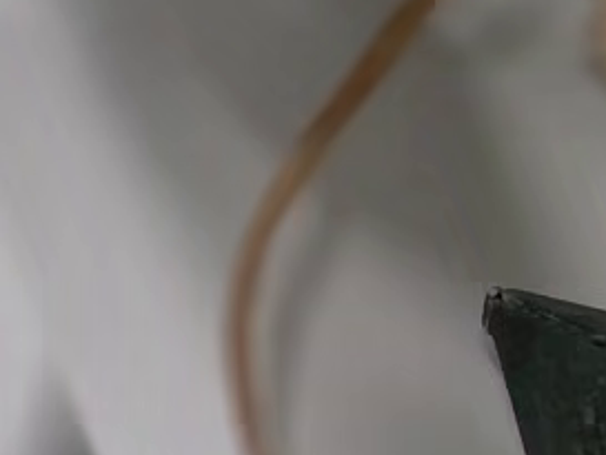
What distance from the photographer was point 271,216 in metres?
0.138

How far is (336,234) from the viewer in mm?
135

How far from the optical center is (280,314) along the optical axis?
0.130m

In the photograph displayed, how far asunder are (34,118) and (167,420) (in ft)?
0.215

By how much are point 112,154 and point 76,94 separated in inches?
0.67

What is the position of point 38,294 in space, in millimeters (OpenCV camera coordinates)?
(-42, 11, 136)

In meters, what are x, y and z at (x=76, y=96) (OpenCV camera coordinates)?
(-0.042, -0.024, 0.158)

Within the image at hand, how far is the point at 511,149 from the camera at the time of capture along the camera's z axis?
133mm

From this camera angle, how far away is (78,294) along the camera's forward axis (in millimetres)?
135

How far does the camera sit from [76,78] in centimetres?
16.0

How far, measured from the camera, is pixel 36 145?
153 mm

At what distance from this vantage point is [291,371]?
12.5cm

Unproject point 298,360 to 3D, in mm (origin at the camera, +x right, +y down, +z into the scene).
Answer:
(-1, 19, 125)

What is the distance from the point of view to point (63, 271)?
0.138 metres
